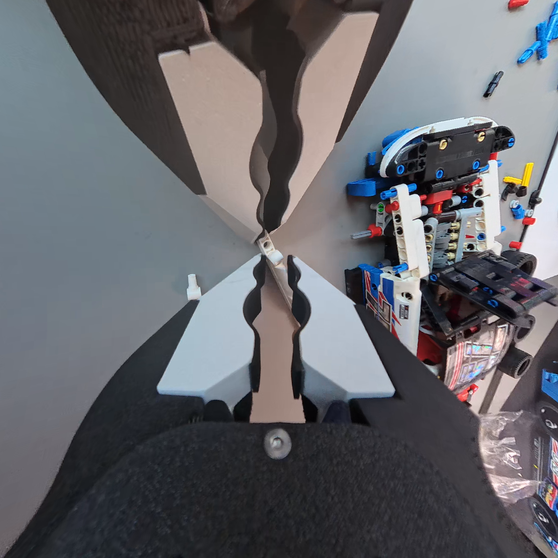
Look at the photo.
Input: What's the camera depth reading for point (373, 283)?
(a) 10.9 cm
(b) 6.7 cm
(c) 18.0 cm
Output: c
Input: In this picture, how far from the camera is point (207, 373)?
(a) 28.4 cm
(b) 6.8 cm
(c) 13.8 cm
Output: b
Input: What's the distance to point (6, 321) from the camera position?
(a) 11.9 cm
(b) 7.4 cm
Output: a
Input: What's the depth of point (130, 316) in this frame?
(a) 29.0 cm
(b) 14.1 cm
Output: b
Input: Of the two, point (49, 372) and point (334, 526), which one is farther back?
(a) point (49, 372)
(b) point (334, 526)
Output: a
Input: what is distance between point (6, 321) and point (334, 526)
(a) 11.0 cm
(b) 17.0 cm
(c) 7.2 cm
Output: b
